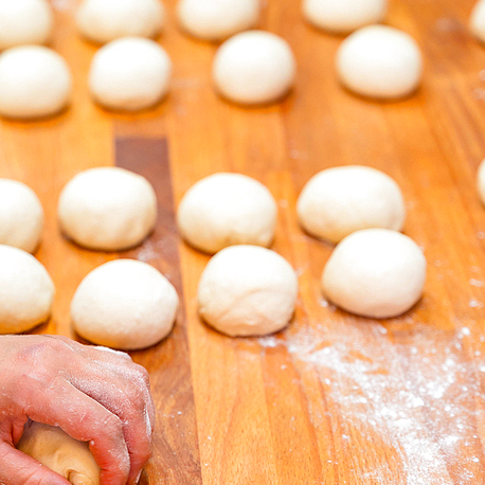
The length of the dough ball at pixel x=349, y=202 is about 6.5 cm.
